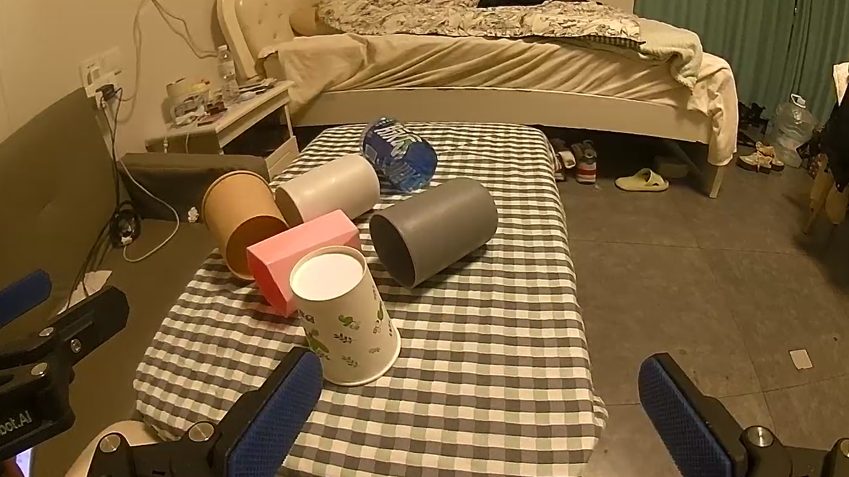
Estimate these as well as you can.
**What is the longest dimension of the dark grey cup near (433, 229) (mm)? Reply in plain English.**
Judging from the image, the dark grey cup near (433, 229) is about 117 mm long.

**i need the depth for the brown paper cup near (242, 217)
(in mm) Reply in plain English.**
The brown paper cup near (242, 217) is at a depth of 295 mm.

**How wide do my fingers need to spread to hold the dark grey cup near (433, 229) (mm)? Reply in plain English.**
The span of the dark grey cup near (433, 229) from edge to edge is 68 mm.

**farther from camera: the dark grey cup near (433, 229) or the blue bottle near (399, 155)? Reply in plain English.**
Between the dark grey cup near (433, 229) and the blue bottle near (399, 155), the object deeper in the scene is the blue bottle.

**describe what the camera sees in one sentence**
Several cup- or bin-like containers and a blue plastic item sit on a checkered cloth in a bedroom, with a bed behind and gripper parts along the lower edge.

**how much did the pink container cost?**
Can't tell from the photo.

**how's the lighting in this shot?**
Dim, warm indoor light.

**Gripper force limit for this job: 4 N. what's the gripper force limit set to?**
4 N

